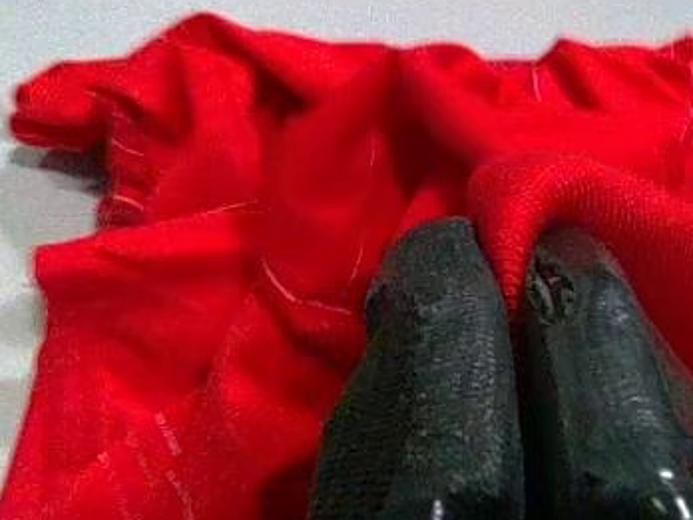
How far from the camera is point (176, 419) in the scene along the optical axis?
0.553 ft

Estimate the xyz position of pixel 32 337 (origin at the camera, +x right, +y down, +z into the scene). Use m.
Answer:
(-0.080, 0.020, 0.217)

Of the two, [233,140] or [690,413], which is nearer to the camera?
[690,413]

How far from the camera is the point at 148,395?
19.0 cm

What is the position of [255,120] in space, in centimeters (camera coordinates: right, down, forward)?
(-2.5, -3.8, 22.4)

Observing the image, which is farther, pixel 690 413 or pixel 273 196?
pixel 273 196

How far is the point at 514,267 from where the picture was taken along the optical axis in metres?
0.079

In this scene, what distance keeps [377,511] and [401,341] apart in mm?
15

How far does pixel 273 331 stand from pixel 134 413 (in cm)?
4.1

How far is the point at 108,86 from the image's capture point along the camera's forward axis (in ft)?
0.769

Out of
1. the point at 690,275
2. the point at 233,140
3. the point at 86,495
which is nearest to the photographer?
the point at 690,275

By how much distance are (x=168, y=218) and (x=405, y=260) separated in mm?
142

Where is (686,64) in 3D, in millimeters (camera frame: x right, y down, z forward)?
(127, -72, 283)

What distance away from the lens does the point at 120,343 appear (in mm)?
197

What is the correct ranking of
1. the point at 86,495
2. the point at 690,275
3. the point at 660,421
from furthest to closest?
the point at 86,495, the point at 690,275, the point at 660,421

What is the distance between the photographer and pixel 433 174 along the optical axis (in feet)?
0.513

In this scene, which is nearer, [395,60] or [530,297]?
[530,297]

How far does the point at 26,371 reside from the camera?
0.208 meters

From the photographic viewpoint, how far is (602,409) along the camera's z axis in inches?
2.37

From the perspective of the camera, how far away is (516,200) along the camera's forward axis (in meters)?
0.086

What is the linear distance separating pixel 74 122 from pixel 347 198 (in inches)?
4.78
